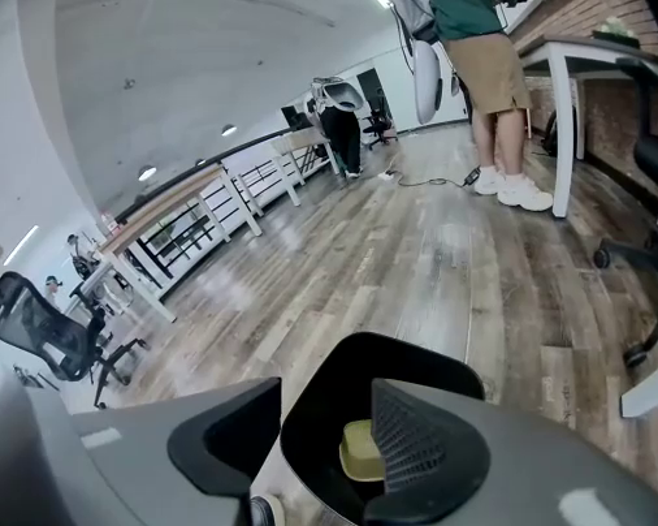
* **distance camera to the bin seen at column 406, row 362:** 0.27 m.
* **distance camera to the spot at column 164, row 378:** 0.77 m.
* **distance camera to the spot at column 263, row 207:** 2.96 m.
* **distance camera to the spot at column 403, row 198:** 1.30 m.
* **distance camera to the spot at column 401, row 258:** 0.82 m.
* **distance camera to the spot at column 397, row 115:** 4.26 m.
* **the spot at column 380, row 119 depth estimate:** 3.62 m.
